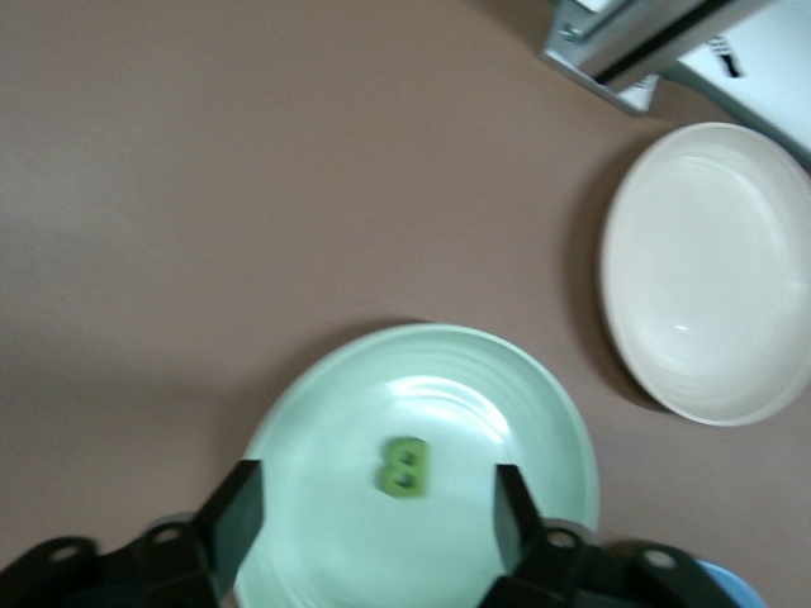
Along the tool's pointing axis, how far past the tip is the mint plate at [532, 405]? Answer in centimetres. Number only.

11.8

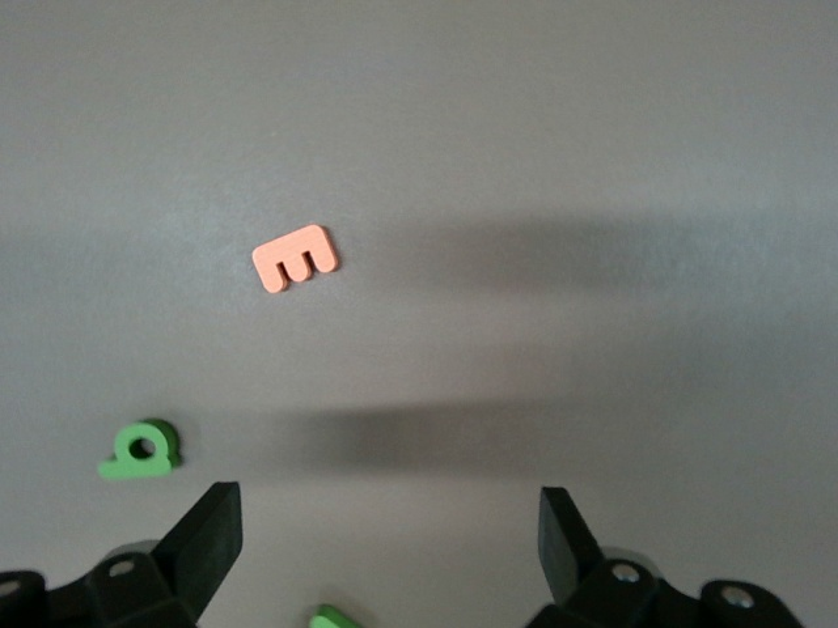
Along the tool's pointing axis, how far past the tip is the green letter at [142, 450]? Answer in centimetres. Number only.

6.1

